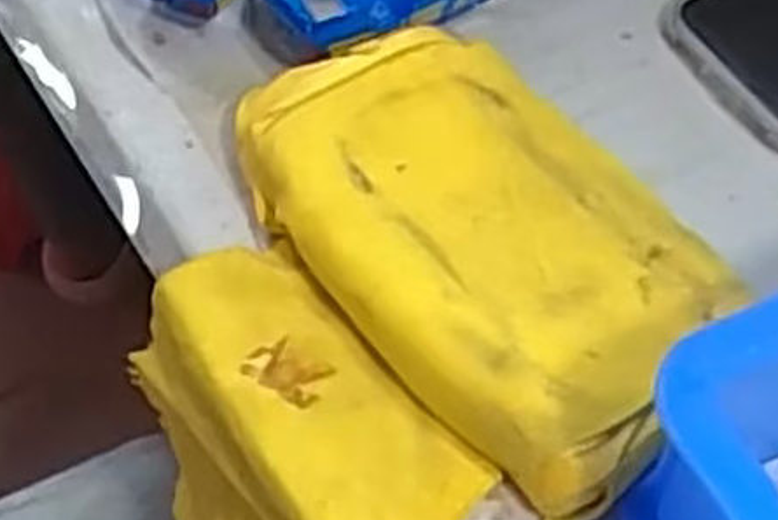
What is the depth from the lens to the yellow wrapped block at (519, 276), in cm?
40.2
